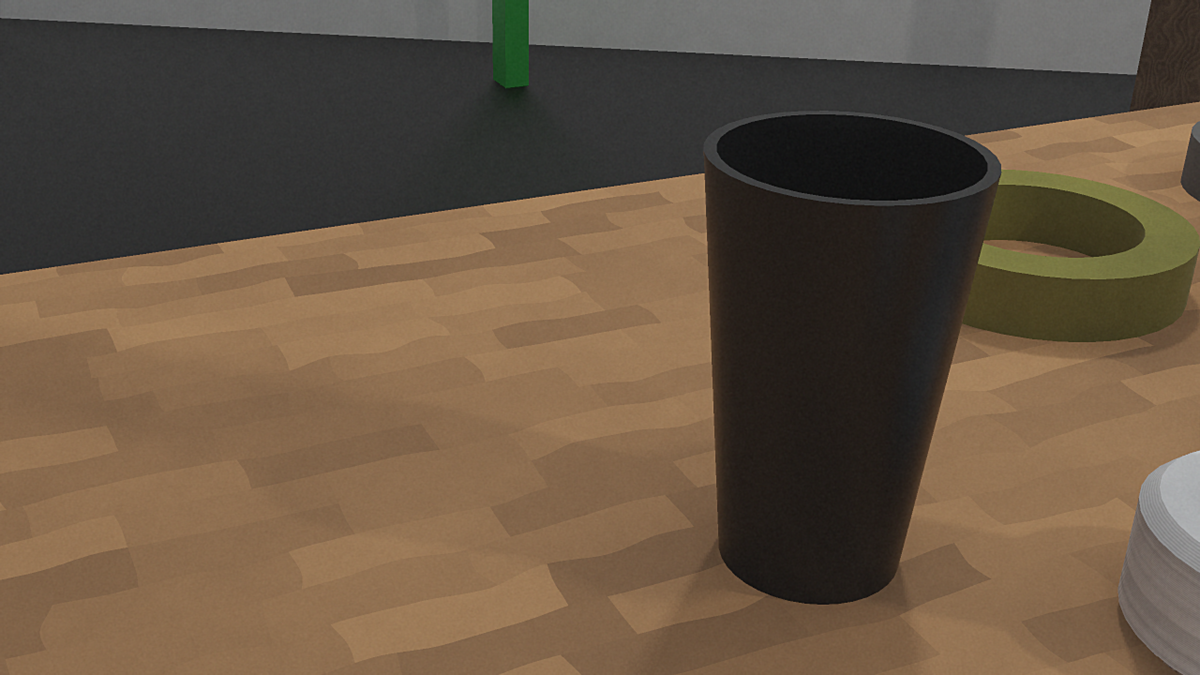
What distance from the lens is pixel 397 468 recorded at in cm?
39.5

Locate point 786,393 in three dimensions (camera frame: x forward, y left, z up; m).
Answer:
(0.313, -0.042, -0.013)

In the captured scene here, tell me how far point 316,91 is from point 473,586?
10.165 feet

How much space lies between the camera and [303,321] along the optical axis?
48.1cm

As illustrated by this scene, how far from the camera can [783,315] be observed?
0.996ft

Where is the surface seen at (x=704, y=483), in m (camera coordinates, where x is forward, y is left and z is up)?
(0.391, -0.030, -0.042)

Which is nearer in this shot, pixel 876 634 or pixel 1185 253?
pixel 876 634

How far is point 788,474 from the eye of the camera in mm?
324

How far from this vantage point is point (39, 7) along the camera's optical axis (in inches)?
152.13

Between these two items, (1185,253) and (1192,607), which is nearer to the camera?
(1192,607)

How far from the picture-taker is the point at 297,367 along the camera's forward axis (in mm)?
449

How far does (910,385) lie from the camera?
31.2cm

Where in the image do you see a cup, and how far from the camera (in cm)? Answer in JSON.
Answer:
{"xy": [832, 335], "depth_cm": 30.2}

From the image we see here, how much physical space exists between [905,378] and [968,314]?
19.0 centimetres

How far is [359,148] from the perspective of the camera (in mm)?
2925

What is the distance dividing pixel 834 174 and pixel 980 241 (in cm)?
5.2

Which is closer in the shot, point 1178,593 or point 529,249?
point 1178,593
